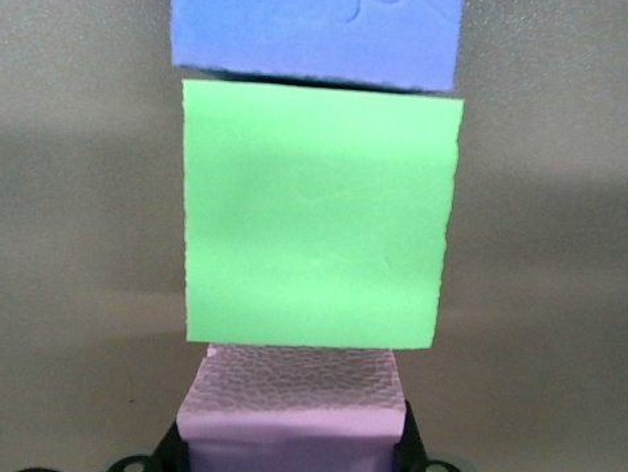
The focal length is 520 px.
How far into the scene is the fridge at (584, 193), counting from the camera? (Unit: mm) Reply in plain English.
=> No fridge in view, so I can't say.
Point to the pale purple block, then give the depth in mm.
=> (294, 452), 121 mm
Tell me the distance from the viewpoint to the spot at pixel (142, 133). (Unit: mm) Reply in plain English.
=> Seen from the camera, the spot at pixel (142, 133) lies at a depth of 162 mm.
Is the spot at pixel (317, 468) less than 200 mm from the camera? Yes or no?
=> yes
